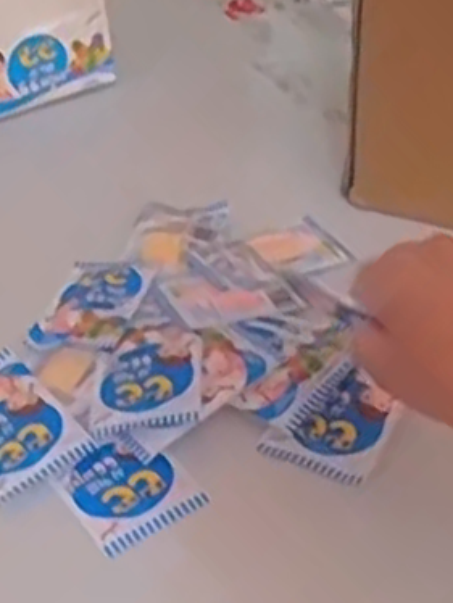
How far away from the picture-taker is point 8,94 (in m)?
0.795

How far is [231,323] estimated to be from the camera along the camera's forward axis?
601mm

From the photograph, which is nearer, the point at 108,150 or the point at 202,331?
the point at 202,331

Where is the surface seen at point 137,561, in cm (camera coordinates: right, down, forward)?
(-4.5, 13.2, 48.5)

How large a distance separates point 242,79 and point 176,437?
1.415 ft

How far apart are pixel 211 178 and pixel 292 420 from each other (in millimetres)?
308

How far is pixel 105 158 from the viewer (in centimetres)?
82.6

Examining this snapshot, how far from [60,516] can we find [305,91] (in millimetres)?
475

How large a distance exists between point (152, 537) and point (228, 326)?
0.150 m

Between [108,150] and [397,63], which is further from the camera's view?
[108,150]

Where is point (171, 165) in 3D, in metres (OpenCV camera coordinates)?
(-0.044, -0.107, 0.813)

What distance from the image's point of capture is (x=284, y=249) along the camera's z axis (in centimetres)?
66.8

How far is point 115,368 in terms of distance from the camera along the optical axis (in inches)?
22.27

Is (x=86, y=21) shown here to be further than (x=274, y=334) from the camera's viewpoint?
Yes

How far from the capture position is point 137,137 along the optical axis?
2.735 feet

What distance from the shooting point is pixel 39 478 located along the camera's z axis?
0.515m

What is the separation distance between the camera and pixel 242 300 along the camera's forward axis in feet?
2.028

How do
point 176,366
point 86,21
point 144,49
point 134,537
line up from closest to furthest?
point 134,537, point 176,366, point 86,21, point 144,49

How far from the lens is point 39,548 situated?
1.599 feet

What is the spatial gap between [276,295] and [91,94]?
0.311 meters

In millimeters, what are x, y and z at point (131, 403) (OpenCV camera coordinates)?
(-53, 57, 544)

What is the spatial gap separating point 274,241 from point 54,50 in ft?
0.843

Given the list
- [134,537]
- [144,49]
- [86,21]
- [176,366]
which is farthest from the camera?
[144,49]
